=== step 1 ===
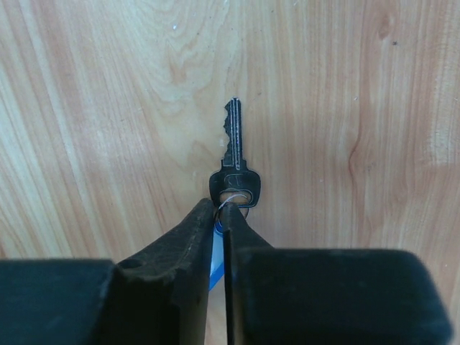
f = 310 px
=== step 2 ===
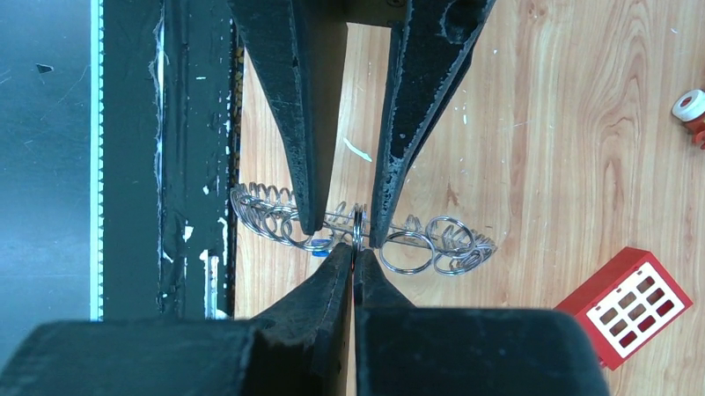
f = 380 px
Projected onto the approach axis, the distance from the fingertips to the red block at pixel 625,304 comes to 69 millimeters.
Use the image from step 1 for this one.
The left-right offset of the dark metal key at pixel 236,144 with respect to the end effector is 9 millimeters to the right.
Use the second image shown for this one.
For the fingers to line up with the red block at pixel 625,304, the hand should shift 236 millimeters to the right.
